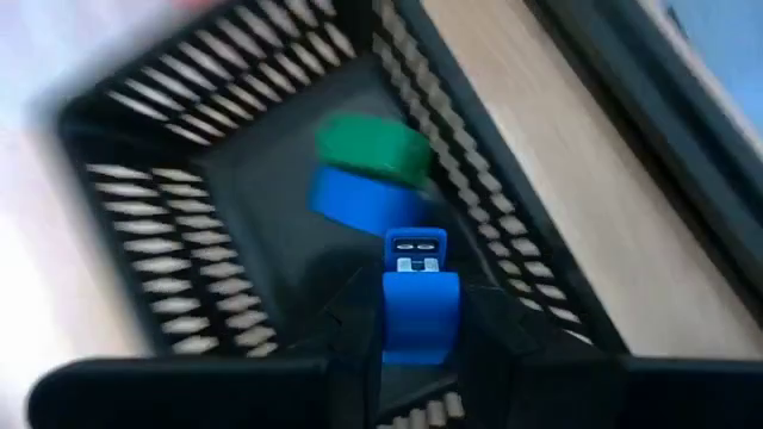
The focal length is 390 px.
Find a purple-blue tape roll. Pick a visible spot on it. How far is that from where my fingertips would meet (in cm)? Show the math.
Where the fingertips would meet: pixel (418, 278), depth: about 10.9 cm
Purple-blue tape roll: pixel (370, 204), depth: about 13.0 cm
Forward = object depth - fingertip depth = 13.0 - 10.9 = 2.1 cm
Right of the fingertips: about -1.4 cm
Down from the fingertips: about -2.1 cm
Straight-line distance = sqrt(forward^2 + right^2 + down^2) = sqrt(2.1^2 + (-1.4)^2 + (-2.1)^2) = 3.3 cm
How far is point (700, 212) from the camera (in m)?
0.127
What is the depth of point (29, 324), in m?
0.177
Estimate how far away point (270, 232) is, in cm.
16.0
